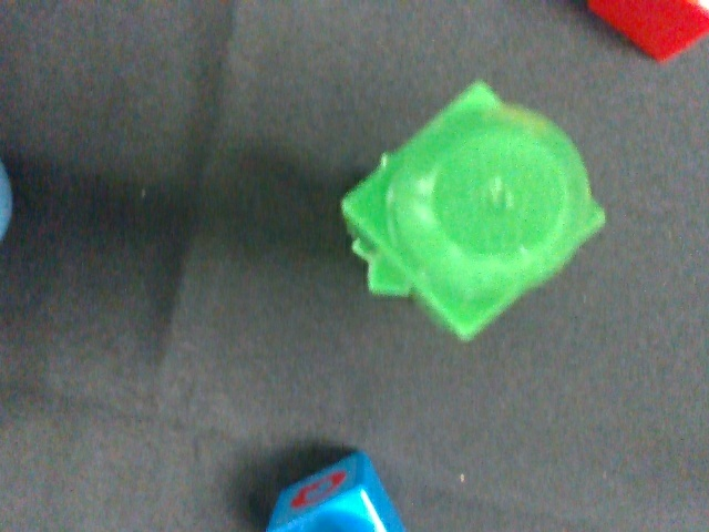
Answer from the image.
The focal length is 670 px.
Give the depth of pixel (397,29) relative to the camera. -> ~22.2 cm
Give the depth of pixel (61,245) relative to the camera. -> ~22.5 cm
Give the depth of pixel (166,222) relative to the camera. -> ~22.4 cm
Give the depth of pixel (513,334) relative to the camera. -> ~22.1 cm
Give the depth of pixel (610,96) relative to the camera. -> ~22.0 cm
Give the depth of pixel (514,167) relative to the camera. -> ~8.8 cm
